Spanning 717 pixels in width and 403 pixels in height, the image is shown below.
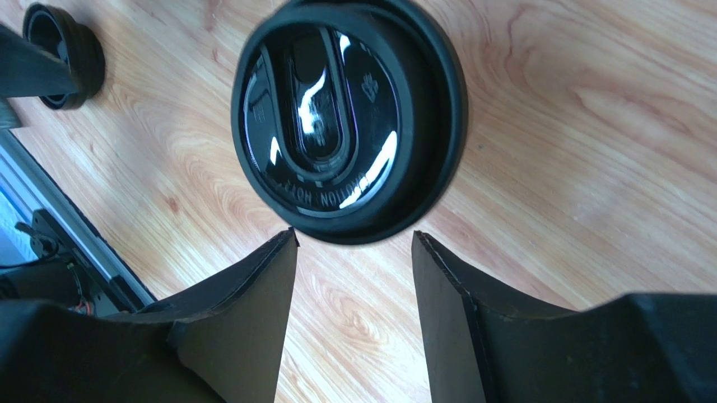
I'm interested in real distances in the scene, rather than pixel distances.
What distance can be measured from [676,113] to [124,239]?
0.45 m

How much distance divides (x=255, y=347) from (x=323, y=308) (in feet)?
0.59

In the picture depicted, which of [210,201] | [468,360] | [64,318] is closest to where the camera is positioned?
[64,318]

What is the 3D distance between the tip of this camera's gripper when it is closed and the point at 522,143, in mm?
102

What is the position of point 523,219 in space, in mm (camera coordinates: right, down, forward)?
(89, 10, 188)

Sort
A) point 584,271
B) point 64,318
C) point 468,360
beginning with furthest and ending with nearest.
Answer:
point 584,271, point 468,360, point 64,318

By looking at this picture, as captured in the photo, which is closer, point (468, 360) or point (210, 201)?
point (468, 360)

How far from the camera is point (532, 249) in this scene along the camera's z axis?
0.19 metres

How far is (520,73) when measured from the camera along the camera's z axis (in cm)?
17.5

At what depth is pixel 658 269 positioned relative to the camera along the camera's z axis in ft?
0.54

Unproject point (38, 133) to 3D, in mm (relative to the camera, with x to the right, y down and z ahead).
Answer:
(-372, -79, 422)

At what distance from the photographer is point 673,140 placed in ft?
0.50

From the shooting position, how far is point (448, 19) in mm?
185

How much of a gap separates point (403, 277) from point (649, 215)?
0.13 meters

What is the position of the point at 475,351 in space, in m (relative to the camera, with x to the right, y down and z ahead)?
(0.024, 0.030, 0.070)

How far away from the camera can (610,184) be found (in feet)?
0.55

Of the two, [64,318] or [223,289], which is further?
[223,289]

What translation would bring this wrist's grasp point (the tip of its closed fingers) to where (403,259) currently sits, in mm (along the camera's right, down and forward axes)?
(32, 21, 78)

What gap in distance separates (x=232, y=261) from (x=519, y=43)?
0.26 m

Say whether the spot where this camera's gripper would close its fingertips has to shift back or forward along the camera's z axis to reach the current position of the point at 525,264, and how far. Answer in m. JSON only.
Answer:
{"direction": "forward", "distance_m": 0.043}

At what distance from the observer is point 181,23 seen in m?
0.28

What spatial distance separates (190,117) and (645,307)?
31.4 cm

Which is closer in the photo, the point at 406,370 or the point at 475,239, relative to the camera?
the point at 475,239

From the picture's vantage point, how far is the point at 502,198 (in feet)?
0.63

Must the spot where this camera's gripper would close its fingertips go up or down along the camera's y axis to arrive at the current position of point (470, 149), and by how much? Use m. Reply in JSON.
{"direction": "up", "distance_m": 0.045}

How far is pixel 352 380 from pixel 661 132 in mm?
241

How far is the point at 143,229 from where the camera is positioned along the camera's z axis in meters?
0.36
